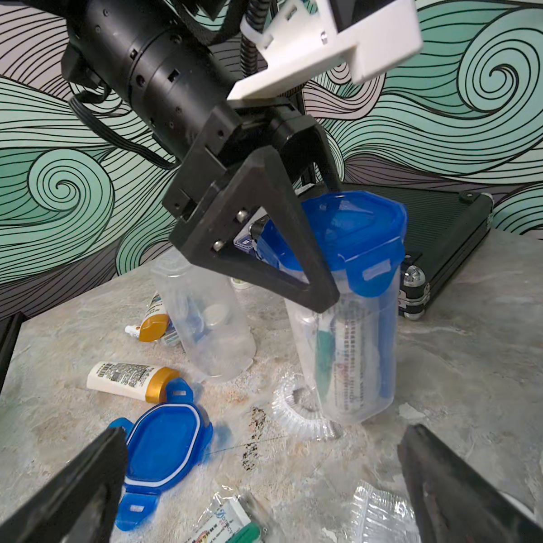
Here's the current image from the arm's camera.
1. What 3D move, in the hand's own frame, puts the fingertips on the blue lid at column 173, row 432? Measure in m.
left: 0.087 meters; down: 0.188 meters; forward: 0.143 meters
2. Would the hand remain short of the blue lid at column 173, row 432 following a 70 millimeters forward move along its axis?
yep
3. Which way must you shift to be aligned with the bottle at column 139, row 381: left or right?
left
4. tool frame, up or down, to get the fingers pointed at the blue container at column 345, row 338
down
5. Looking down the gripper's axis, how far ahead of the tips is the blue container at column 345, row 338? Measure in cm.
about 9.0 centimeters
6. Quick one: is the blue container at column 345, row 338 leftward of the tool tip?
nope
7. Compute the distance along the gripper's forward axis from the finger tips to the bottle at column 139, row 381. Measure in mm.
about 197 millimeters
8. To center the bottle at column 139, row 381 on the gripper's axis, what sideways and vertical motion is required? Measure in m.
left: 0.139 meters; down: 0.178 meters
